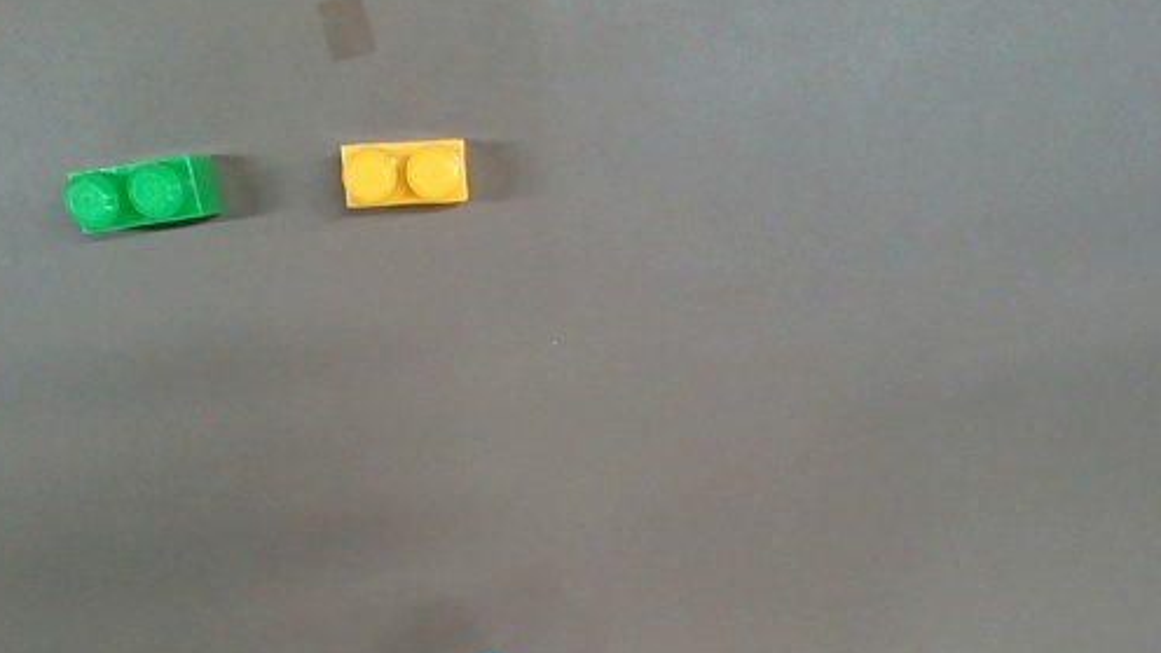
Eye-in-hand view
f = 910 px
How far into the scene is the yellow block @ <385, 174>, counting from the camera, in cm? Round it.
The camera sees the yellow block @ <385, 174> at a depth of 45 centimeters.
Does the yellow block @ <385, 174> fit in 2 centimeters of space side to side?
No.
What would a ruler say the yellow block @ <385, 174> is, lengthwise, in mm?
The estimated length of the yellow block @ <385, 174> is 60 millimeters.
